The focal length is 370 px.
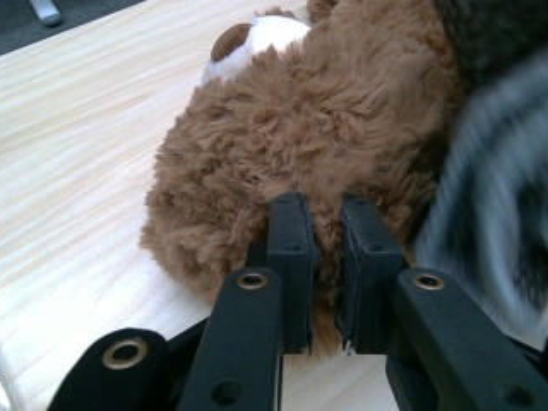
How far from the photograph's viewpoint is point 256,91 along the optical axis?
12.3 cm

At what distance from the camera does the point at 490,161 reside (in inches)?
3.66

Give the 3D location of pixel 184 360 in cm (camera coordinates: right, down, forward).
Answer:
(-1.6, 2.7, 6.6)

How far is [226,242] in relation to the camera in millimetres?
114

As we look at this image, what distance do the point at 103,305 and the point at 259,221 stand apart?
0.132 m

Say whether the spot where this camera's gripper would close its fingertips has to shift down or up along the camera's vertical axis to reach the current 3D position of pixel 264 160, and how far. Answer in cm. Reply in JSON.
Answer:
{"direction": "up", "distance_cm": 2.1}

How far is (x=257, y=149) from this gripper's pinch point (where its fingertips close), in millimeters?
31

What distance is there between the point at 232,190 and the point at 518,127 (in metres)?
0.078

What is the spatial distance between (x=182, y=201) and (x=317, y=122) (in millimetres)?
51

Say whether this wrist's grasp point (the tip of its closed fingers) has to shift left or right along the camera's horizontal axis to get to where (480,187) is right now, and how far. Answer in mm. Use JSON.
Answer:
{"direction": "right", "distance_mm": 42}

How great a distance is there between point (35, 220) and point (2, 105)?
0.112m

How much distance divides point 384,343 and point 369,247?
0.87 inches

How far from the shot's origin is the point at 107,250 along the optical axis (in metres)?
0.214

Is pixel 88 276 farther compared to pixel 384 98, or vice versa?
pixel 88 276

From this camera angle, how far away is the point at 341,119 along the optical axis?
11.6 centimetres

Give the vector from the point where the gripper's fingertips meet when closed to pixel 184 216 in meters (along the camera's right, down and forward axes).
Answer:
(-0.044, -0.004, 0.014)

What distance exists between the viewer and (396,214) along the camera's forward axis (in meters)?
0.107

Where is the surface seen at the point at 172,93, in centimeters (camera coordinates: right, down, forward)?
(-7.6, -8.4, 28.0)

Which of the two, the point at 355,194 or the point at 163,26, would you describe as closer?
the point at 355,194

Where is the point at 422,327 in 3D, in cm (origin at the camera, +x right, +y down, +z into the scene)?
(2.4, 2.0, 6.0)

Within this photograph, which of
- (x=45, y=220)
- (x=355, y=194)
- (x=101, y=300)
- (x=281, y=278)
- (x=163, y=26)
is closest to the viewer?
(x=281, y=278)

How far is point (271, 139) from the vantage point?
0.114m

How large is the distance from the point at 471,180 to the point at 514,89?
2.4cm

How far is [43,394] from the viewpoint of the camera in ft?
0.576

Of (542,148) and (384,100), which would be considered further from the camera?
(384,100)

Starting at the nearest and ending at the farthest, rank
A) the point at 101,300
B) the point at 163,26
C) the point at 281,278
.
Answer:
the point at 281,278 < the point at 101,300 < the point at 163,26

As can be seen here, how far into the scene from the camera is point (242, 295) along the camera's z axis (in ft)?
0.224
